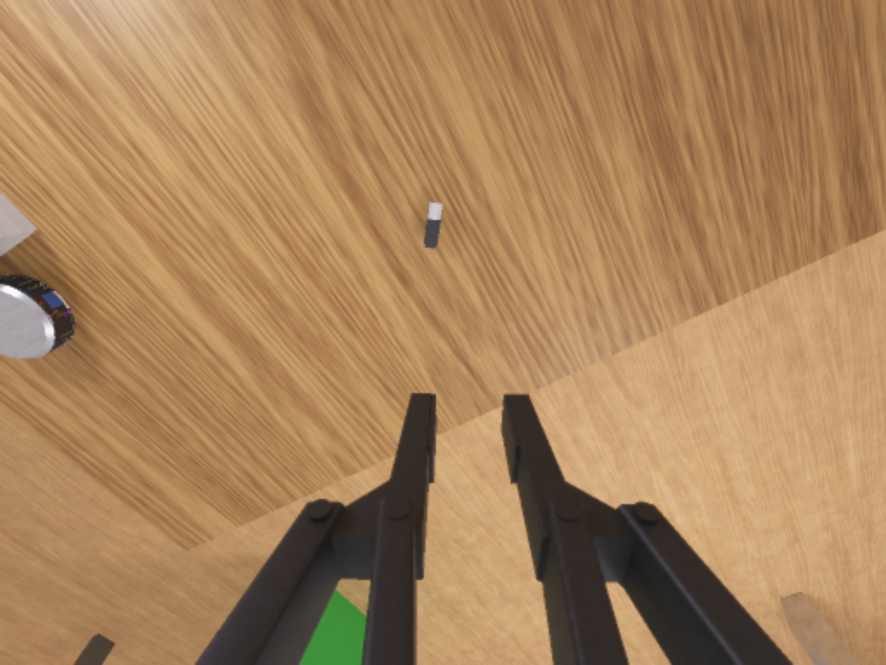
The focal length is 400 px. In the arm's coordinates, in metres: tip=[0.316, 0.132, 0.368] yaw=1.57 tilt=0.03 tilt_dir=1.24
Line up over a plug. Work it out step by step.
Plug: at (433, 225)
Where the gripper would land: (446, 224)
Gap right in the image ≈ -0.013 m
Gap up in the image ≈ 0.001 m
Image right, in the arm's axes = (cos(yaw), sin(yaw)) = (cos(1.57), sin(1.57)) = (0.001, 1.000)
Image up, in the arm's axes = (-sin(yaw), cos(yaw)) = (-1.000, 0.001)
Move = gap right × image right + gap up × image up = -0.013 × (0.001, 1.000) + 0.001 × (-1.000, 0.001) = (-0.001, -0.013) m
Target = tip + move = (0.316, 0.132) + (-0.001, -0.013) = (0.315, 0.119) m
Length of the move = √((-0.001)² + (-0.013)²) = 0.013 m
Already lined up (within 0.02 m)? 0.013 < 0.02, so yes
